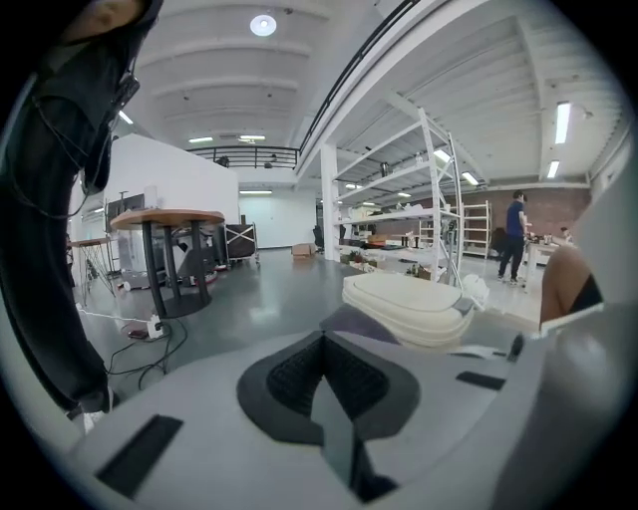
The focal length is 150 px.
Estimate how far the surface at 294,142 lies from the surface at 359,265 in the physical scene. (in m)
~6.36 metres

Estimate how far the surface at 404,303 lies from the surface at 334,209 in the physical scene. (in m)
~2.69 metres

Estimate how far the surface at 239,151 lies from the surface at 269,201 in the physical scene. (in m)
~2.09 metres

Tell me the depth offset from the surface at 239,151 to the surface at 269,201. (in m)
Something like 1.36 metres.

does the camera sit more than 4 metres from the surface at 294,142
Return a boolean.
true

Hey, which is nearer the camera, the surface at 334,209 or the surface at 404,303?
The surface at 404,303 is the nearer one.

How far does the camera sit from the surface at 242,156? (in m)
4.07 metres from the camera.

